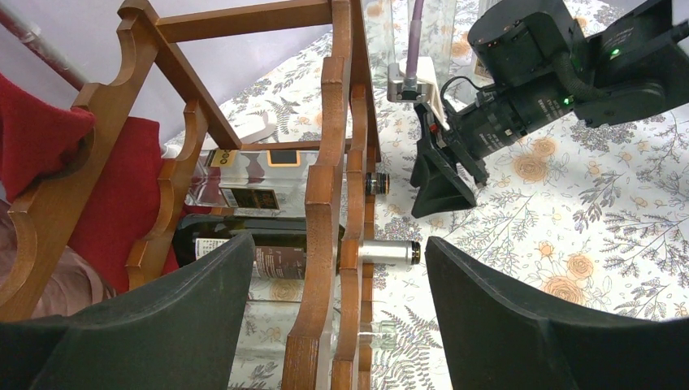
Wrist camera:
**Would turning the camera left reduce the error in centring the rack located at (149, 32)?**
yes

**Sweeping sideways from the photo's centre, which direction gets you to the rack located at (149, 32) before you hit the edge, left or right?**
left

